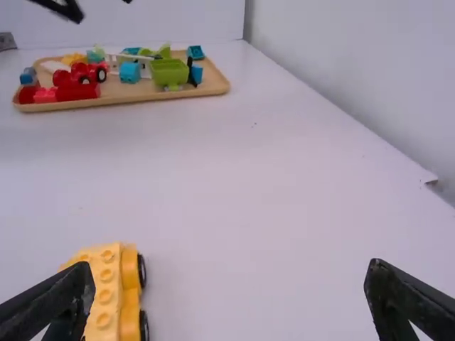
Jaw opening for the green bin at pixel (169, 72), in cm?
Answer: ~6.6 centimetres
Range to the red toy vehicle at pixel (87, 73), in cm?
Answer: ~51.8 centimetres
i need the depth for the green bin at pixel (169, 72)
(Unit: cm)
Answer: ~49.4 centimetres
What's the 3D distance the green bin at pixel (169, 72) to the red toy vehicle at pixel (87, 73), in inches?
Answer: ~6.3 inches
